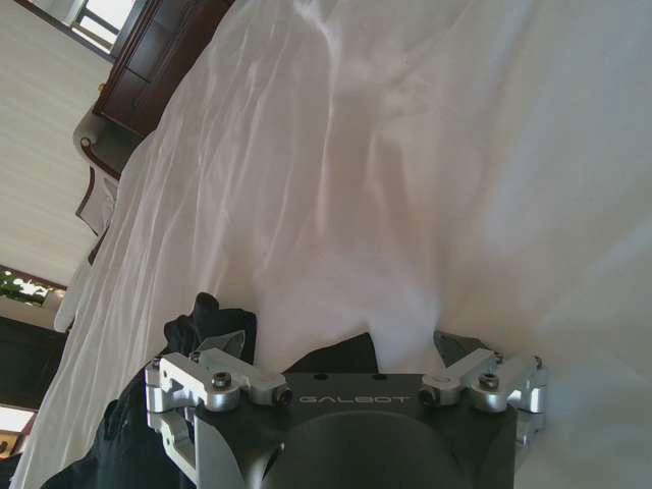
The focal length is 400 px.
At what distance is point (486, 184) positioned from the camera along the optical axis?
0.18 metres

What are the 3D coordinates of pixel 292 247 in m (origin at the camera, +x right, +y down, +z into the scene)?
(-0.021, -0.001, 0.306)

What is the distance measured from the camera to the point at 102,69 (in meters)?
2.84

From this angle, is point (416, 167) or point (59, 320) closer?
point (416, 167)

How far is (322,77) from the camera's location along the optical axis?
1.316 feet

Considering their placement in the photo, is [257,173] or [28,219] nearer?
[257,173]

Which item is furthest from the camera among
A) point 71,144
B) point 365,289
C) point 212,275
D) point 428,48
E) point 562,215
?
point 71,144

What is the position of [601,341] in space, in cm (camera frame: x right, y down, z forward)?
(8.6, 2.9, 12.0)

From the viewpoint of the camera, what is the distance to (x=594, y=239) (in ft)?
0.44

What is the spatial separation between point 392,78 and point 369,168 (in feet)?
0.25

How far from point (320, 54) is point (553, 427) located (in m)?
0.41

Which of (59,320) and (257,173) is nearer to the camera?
(257,173)

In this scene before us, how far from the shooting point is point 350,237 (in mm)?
252

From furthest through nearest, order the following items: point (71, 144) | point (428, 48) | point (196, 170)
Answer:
point (71, 144)
point (196, 170)
point (428, 48)

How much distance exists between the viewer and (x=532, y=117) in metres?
0.17

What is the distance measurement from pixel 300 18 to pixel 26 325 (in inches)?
190.16

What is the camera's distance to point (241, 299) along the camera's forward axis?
32.9cm

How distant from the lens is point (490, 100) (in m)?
0.20

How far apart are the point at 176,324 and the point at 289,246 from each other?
155 mm

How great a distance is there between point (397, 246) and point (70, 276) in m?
4.40

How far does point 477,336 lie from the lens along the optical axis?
0.520ft

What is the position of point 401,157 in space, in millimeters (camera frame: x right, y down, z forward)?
(50, -56, 243)

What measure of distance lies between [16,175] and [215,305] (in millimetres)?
3733
